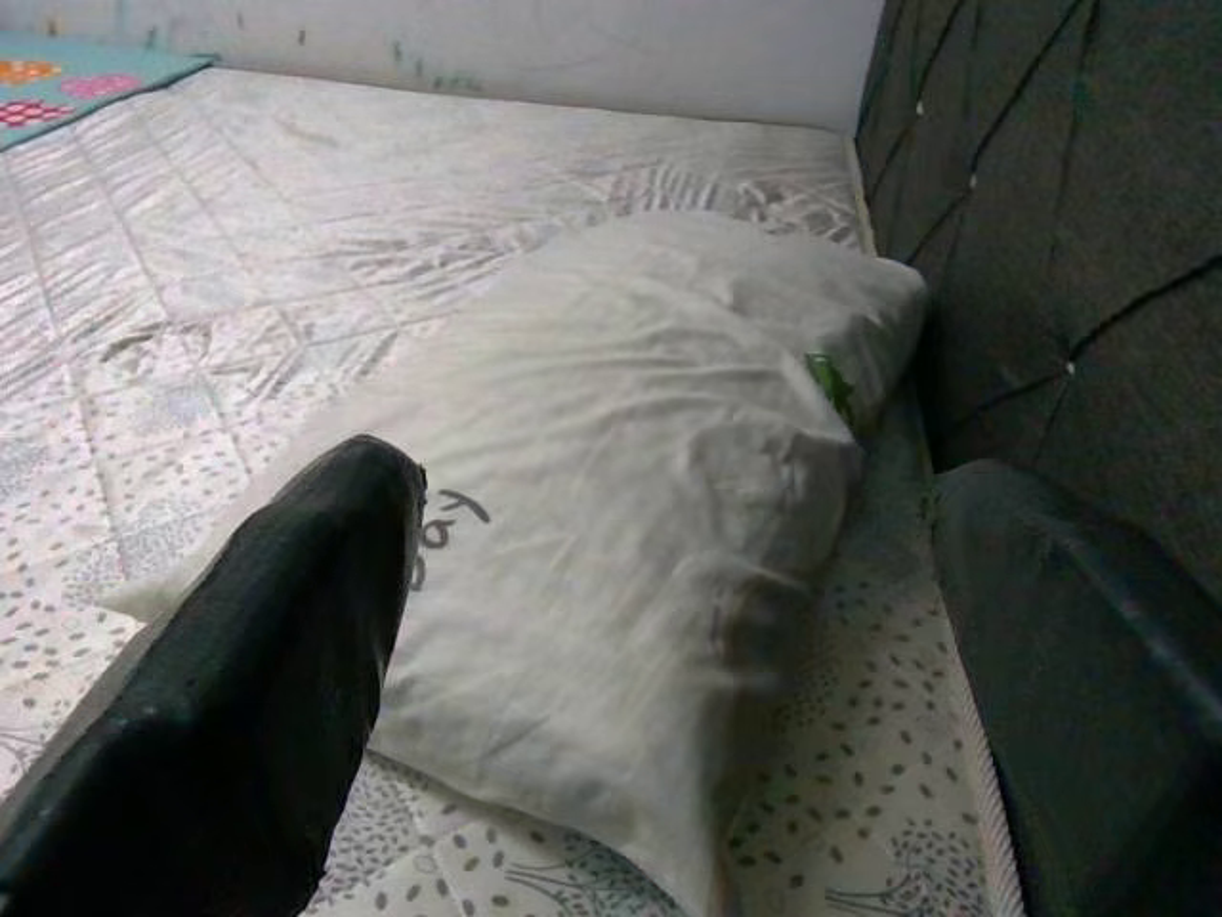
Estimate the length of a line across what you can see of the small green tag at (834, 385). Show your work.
Actual size ≈ 4.7 cm
Edge pixels: (812, 354), (852, 410)
Size in pixels = √((852 - 812)² + (410 - 354)²) = 69 px
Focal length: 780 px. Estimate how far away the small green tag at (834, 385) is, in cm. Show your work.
Depth = focal length × actual size / size in pixels = 780 × 4.7 / 69 = 53.1 cm
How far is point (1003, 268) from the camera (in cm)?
55.9
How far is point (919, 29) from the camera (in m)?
0.908
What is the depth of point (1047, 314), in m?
0.478
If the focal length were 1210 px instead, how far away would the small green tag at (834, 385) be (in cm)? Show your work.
Depth = focal length × actual size / size in pixels = 1210 × 4.7 / 69 = 82.4 cm
